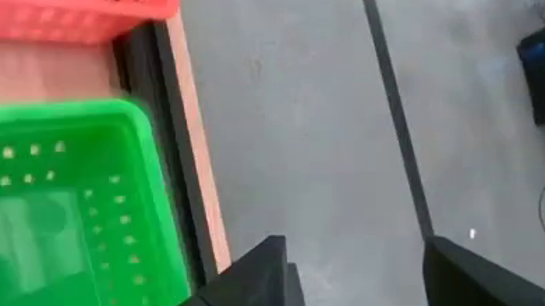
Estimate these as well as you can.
The estimated depth of point <89, 143> from the camera is 146 mm.
Point <469, 303> is at a depth of 74 mm.
From the lens, point <87, 180> is about 164 mm away.
Between point <477, 189> and point <459, 274>, the more distant from the lens is point <477, 189>.
The range from the camera to point <127, 53> is 214 mm.
Measured from the camera, point <436, 182> is 1432 mm away.
Between point <459, 274> and point <127, 53>, the distance is 181 mm.
The distance of point <89, 143> from point <477, 189> is about 1624 mm.
